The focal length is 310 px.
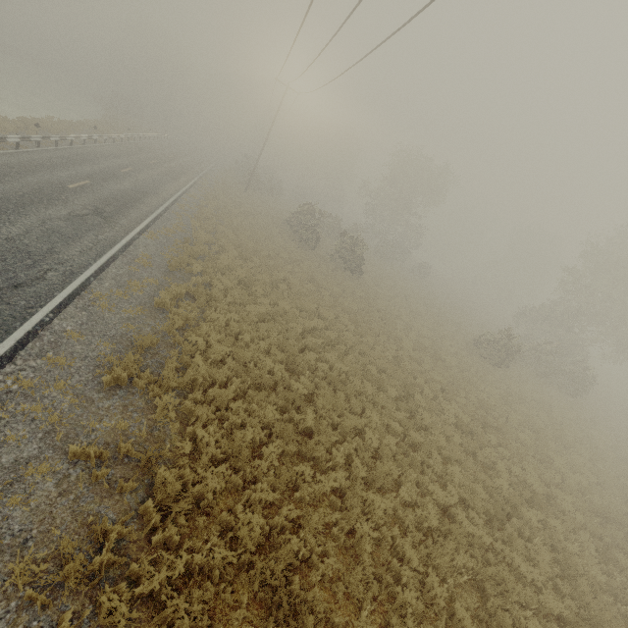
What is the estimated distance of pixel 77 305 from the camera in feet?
29.6

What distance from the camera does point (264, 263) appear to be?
61.4ft

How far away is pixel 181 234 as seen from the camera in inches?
686

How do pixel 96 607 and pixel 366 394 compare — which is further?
pixel 366 394

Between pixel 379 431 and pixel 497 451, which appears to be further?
pixel 497 451

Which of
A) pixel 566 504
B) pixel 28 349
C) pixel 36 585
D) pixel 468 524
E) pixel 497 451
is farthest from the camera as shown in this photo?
pixel 497 451

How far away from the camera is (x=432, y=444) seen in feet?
35.3

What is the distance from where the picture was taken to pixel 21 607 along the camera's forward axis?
4.01 m

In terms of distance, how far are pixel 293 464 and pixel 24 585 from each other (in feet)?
16.7

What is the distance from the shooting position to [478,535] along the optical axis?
26.7 feet

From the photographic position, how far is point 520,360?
26766mm

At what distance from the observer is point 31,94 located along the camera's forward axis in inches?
1345

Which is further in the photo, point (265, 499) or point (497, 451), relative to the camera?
point (497, 451)

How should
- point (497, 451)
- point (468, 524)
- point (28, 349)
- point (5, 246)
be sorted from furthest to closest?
1. point (497, 451)
2. point (5, 246)
3. point (468, 524)
4. point (28, 349)

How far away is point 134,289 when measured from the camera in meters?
10.8

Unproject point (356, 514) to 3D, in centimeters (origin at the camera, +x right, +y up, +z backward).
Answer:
(95, -447, -700)

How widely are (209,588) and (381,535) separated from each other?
13.1ft

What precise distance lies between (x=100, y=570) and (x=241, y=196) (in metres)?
33.7

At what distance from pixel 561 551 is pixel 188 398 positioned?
37.0ft

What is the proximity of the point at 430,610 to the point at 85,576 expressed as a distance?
6408 mm

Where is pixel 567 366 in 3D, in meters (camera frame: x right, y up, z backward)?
(20.20, -4.18, -25.00)
